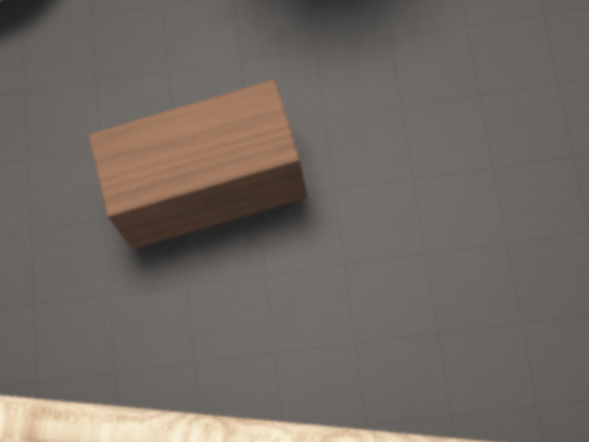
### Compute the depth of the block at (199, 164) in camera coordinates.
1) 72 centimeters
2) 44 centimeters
2

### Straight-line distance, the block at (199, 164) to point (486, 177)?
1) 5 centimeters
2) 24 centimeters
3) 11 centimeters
3

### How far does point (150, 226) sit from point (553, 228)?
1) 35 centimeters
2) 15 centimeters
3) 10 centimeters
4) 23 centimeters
2

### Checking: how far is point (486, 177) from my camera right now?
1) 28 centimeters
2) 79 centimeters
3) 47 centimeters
3

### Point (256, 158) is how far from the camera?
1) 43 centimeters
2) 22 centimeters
1

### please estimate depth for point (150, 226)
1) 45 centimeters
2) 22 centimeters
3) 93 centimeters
1

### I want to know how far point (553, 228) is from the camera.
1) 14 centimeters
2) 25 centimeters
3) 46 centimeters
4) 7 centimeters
3

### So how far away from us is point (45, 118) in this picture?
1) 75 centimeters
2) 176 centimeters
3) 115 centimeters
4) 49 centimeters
4

